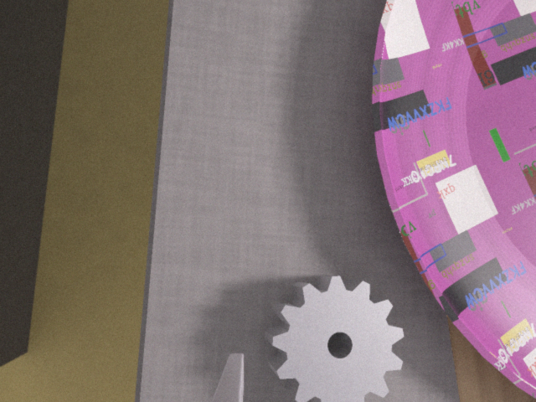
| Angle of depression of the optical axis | 78 degrees |
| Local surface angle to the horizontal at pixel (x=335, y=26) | 0 degrees |
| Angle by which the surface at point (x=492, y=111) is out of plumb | 90 degrees |
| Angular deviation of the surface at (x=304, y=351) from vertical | 90 degrees |
